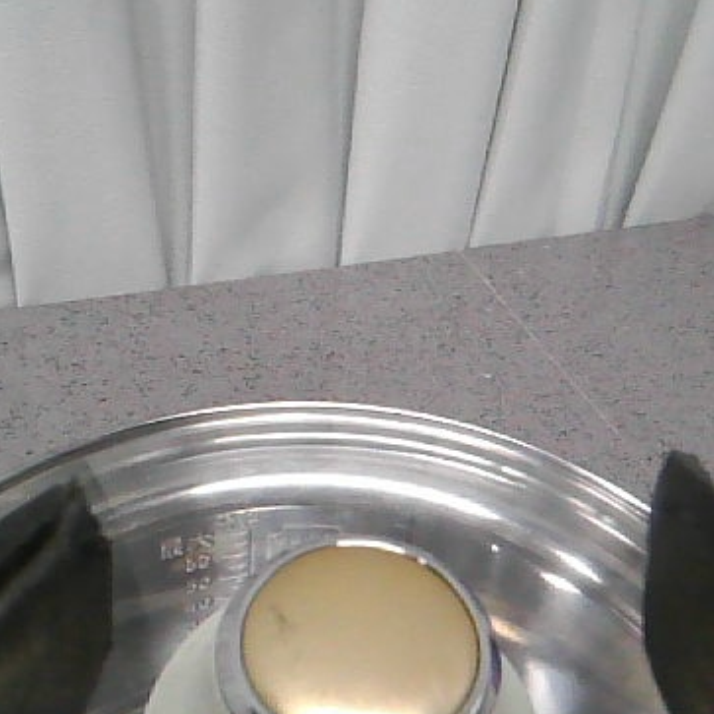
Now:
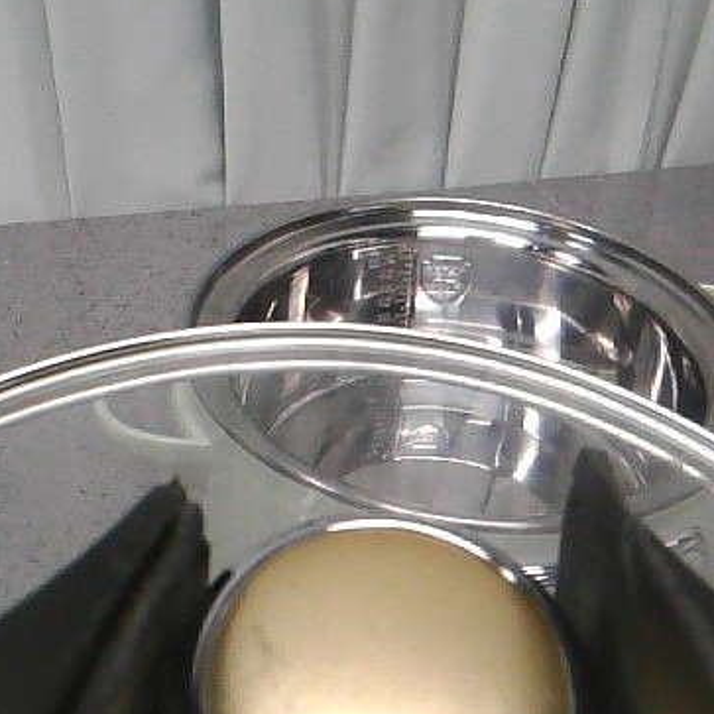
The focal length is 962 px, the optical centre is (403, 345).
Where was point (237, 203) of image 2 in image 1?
[35, 302]
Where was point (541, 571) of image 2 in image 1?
out of view
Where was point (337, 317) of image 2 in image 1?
hidden
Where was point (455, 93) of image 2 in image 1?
[352, 140]
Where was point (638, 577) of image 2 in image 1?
on the gripper
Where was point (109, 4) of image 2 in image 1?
out of view
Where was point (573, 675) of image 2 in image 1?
on the gripper
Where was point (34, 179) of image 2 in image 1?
out of view
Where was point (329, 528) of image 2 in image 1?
moved
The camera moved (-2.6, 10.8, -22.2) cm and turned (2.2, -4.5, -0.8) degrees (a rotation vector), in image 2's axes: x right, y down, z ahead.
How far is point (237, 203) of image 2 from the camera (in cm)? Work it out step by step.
Match in image 1: (35, 302)
Lens distortion: small
With the camera's turn undone = (35, 302) rotated by (-2.2, 4.5, 0.8) degrees = (120, 335)
Disparity in y = 335 − 203 = 132 px
Pixels from centre = 335 − 345 = -10 px
Depth = (focal length × move down − pixels from centre × move ahead) ÷ disparity = (962 × 10.8 − (-10) × (-22.2)) ÷ 132 = (10389.6 − 222) ÷ 132 = 10167.6 ÷ 132 = 77.0 cm
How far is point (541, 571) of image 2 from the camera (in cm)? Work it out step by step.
Match in image 1: out of view, so can't triangulate
Depth by eye ≈ 27.2 cm
